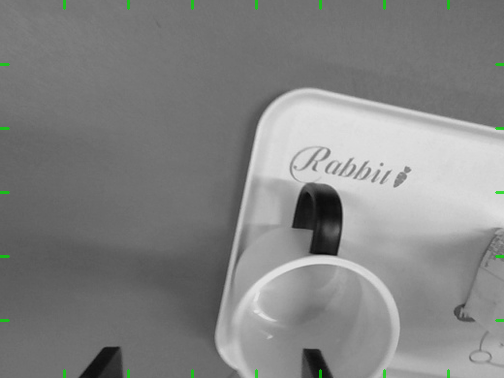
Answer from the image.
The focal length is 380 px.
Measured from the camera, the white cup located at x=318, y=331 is 285 mm away.
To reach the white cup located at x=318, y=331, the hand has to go right.
